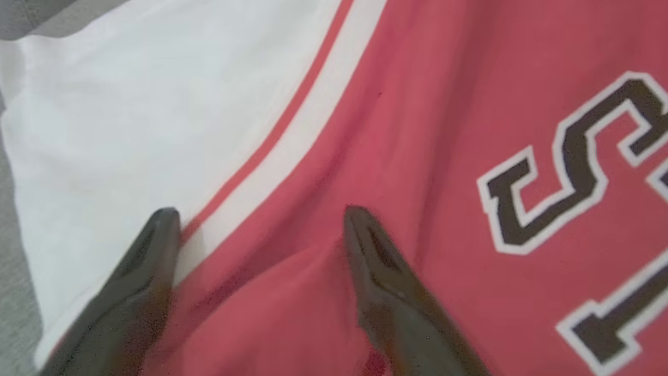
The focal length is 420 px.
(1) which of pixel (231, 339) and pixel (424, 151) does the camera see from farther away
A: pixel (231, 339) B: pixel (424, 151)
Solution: B: pixel (424, 151)
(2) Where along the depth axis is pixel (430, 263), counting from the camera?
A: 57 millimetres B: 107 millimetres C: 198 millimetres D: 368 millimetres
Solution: B: 107 millimetres
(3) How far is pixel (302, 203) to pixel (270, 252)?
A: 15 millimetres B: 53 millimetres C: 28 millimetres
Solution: A: 15 millimetres
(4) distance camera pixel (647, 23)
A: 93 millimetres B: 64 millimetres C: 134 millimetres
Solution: C: 134 millimetres
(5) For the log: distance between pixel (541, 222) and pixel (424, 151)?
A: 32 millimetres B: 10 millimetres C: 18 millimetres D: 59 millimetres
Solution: A: 32 millimetres
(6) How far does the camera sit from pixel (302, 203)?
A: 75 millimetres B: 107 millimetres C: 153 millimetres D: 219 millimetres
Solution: B: 107 millimetres
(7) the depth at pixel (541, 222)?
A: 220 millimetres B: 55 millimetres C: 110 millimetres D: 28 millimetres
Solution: C: 110 millimetres
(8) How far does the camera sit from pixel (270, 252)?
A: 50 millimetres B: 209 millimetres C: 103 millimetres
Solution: C: 103 millimetres
